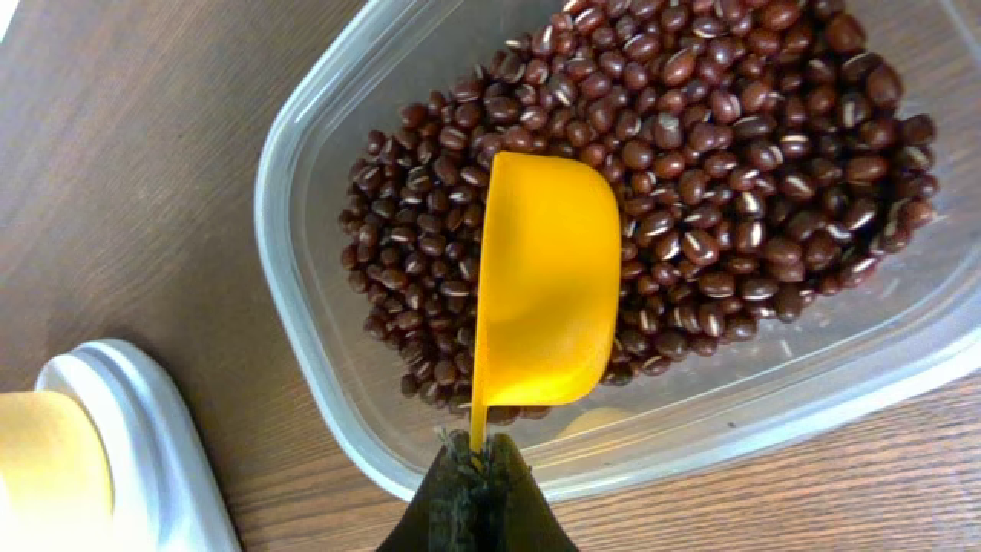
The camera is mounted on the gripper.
Input: The gripper must shift which way to line up with the smooth orange-yellow plastic scoop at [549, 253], left or right?
Output: My answer: right.
Input: For the hand to aim right at the smooth orange-yellow plastic scoop, up or down according to its camera?
Output: Up, in the camera frame.
Input: Given the gripper's current pointing direction, how far ahead of the fingertips is the smooth orange-yellow plastic scoop? I need it in m.
Output: Still 0.021 meters.
